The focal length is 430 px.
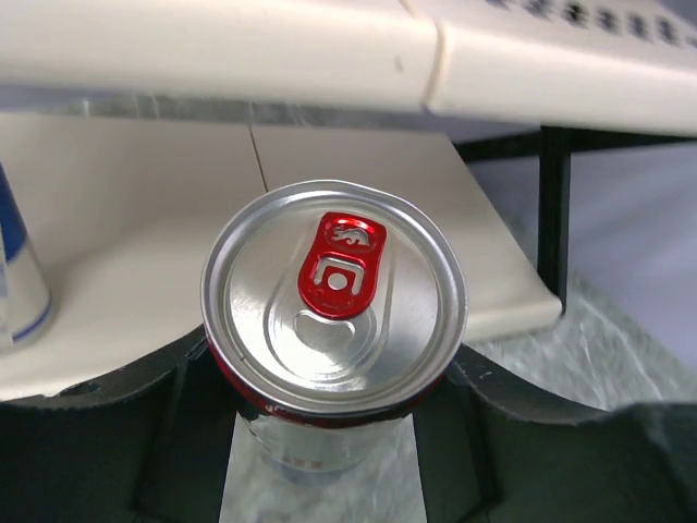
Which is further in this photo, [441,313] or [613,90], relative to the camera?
[613,90]

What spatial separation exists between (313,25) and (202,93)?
0.113 ft

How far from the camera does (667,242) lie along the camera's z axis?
409mm

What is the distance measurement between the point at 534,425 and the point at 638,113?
0.593 feet

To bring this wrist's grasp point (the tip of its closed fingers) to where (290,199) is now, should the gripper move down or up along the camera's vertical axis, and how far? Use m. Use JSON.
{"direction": "up", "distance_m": 0.032}

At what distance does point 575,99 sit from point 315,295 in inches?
5.37

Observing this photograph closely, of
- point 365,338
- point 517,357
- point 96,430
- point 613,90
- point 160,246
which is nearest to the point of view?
point 96,430

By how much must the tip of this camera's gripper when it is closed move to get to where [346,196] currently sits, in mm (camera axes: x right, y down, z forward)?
(6, -33, -55)

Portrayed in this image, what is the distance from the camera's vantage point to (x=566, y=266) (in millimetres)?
375

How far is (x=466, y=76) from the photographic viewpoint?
0.136 m

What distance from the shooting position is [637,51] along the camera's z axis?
0.599 feet

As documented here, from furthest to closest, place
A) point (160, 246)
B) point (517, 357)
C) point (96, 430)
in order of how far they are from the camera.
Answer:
point (517, 357) → point (160, 246) → point (96, 430)

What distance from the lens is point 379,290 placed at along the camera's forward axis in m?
0.085

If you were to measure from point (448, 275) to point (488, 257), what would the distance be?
12.44 inches

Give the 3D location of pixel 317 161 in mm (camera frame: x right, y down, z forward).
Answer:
(-28, -97, 405)

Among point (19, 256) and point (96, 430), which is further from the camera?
point (19, 256)

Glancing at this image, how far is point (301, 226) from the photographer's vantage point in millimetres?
91

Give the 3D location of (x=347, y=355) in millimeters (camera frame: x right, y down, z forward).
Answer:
(0, 17, 79)

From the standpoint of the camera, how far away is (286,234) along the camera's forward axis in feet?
0.294

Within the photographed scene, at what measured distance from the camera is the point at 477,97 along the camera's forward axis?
0.141 m

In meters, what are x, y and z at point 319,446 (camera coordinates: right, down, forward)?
(-0.006, 0.042, 0.097)

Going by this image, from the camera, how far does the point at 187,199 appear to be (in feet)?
1.095

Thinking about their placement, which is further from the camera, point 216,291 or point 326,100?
point 326,100

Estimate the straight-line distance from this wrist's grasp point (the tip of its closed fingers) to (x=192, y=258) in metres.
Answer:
0.184

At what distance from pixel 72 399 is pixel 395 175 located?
38.5 centimetres

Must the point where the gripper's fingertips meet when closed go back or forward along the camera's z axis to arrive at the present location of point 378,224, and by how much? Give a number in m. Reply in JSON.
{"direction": "back", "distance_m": 0.059}

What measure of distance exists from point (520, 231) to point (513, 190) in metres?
0.106
